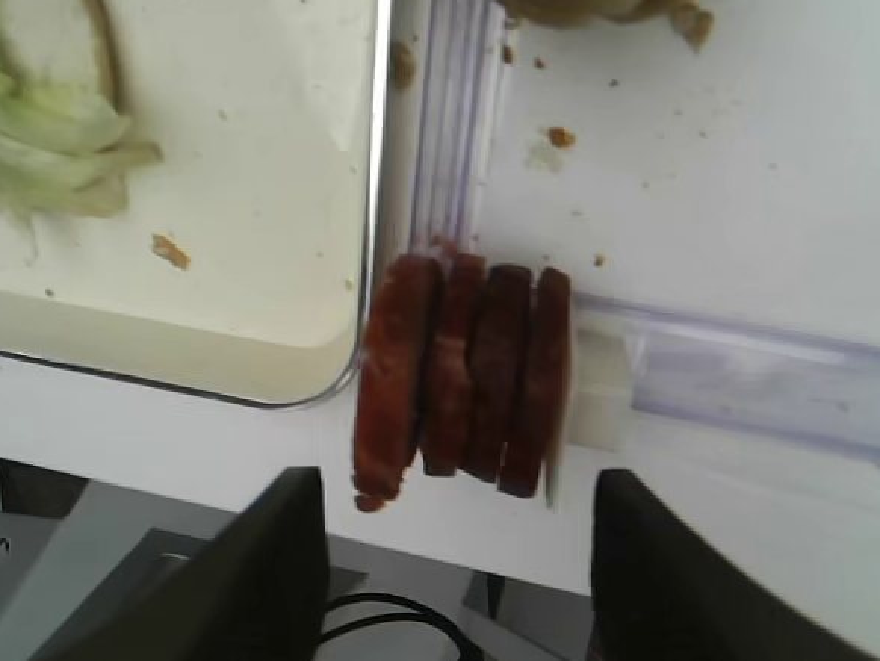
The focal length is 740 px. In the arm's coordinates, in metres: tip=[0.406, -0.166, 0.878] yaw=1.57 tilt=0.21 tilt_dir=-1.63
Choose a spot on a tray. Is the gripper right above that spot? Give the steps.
Tray: pixel (244, 306)
Spot straight below the gripper: (511, 375)
Offset right in the image ≈ -0.094 m
Offset up in the image ≈ -0.008 m, after correcting for the viewing angle (in raw pixels, the point is above the landing spot)
Image right, in the arm's axes = (cos(yaw), sin(yaw)) = (cos(1.57), sin(1.57)) = (0.001, 1.000)
Image up, in the arm's axes = (-sin(yaw), cos(yaw)) = (-1.000, 0.001)
Move = offset right × image right + offset up × image up = -0.094 × (0.001, 1.000) + (-0.008) × (-1.000, 0.001) = (0.008, -0.094) m
Goal = tip + move = (0.406, -0.166) + (0.008, -0.094) = (0.414, -0.260) m
Distance to move = √(0.008² + (-0.094)²) = 0.094 m
Lined up (within 0.02 m)? 0.094 ≥ 0.02, so no
